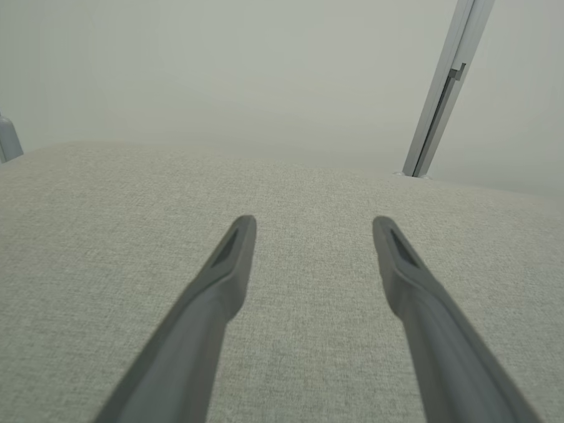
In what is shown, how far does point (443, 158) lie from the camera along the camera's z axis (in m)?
0.692

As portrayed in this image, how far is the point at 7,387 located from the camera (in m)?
0.173

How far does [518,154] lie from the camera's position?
65.7 centimetres

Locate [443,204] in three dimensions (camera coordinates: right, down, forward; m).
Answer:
(0.198, -0.009, 0.353)

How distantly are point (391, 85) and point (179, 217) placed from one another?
1.744ft

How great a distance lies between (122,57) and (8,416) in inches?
27.29

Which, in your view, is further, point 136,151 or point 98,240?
point 136,151

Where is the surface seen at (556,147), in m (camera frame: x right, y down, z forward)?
(0.646, -0.151, 0.632)

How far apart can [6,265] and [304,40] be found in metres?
0.575

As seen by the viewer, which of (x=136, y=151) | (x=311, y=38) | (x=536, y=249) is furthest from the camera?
(x=311, y=38)

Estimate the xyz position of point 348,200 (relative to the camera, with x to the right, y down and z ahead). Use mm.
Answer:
(76, -12, 340)

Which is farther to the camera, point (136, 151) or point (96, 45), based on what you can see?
point (96, 45)

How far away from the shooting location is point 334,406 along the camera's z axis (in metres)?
0.168

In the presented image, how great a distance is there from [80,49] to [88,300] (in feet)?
2.213

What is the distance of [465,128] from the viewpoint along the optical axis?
64.5cm

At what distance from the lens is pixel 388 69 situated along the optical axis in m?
0.601

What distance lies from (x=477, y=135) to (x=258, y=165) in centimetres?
54.3

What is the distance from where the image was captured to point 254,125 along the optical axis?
2.340ft

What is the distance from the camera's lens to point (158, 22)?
623mm

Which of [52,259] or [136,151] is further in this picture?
[136,151]

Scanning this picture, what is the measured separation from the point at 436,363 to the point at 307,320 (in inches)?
6.22

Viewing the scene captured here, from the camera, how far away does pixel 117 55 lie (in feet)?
2.205

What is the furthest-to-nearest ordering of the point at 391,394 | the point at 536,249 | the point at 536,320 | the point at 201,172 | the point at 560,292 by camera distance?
the point at 201,172 → the point at 536,249 → the point at 560,292 → the point at 536,320 → the point at 391,394
